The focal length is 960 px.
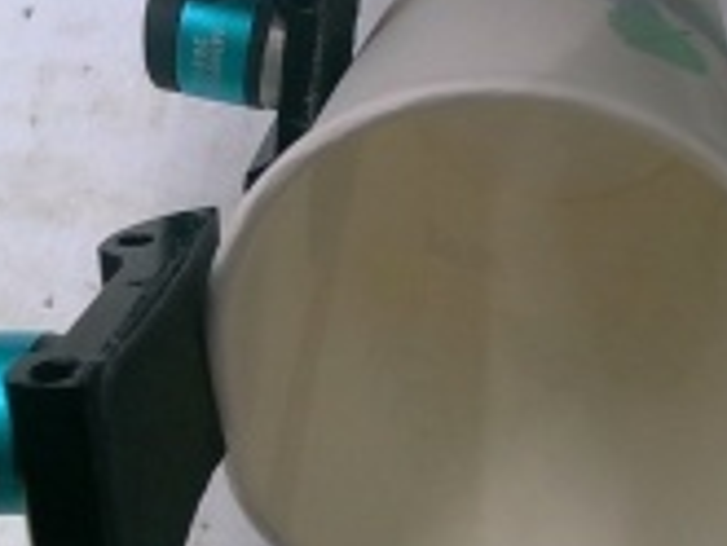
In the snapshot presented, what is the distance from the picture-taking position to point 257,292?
8.6 cm

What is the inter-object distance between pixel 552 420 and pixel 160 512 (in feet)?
0.123

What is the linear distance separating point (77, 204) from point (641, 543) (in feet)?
0.529

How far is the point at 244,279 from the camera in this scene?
8.5 cm

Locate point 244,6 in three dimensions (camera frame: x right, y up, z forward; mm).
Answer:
(-14, 32, 115)

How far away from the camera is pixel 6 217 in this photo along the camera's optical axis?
0.219 meters

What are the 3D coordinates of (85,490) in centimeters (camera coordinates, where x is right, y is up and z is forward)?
(-2.1, -1.7, 7.4)

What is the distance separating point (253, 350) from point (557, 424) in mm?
30

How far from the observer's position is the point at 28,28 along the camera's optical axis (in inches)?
8.89

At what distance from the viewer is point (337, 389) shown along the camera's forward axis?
9.2 centimetres

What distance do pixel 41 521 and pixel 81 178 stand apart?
0.499ft

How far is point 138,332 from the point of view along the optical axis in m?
0.077

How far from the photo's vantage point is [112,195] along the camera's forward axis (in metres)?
0.215

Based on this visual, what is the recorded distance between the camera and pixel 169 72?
0.119 m

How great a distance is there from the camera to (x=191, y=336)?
0.284 ft

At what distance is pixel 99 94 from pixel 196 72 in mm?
110

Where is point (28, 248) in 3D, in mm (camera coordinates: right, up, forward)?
(-74, 5, 217)
